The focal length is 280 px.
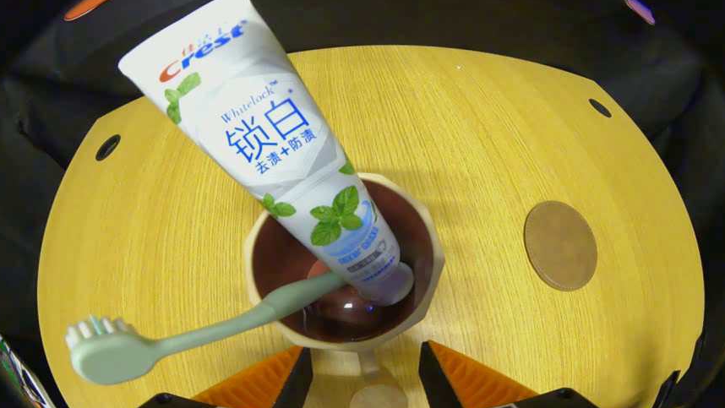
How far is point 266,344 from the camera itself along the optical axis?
0.164 m

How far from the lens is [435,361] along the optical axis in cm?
11.4

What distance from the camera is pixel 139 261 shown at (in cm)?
19.2

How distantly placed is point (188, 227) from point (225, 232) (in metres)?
0.042

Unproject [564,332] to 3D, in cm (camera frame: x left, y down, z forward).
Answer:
(-17.5, 11.8, 15.9)

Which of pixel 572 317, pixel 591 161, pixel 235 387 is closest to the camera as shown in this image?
pixel 235 387

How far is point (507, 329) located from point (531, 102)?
324mm

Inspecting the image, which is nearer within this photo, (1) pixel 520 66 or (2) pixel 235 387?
(2) pixel 235 387

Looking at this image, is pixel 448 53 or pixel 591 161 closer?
pixel 591 161

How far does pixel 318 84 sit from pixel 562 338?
15.64 inches

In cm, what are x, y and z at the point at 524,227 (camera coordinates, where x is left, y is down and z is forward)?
(-14.2, 1.9, 20.7)

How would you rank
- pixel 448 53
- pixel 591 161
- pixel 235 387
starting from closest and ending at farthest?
pixel 235 387
pixel 591 161
pixel 448 53

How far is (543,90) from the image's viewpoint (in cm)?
31.7

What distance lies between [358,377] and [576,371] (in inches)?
7.93

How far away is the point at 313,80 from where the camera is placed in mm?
308

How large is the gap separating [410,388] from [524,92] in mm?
421

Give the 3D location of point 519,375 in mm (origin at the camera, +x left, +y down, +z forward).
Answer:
(-126, 149, 145)

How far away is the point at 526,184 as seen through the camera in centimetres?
22.9

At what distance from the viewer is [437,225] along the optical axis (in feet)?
0.687

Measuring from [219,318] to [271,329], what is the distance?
4.5 centimetres

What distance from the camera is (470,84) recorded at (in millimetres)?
305

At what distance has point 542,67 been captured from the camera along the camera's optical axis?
364 mm

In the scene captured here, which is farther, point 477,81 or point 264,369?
point 477,81
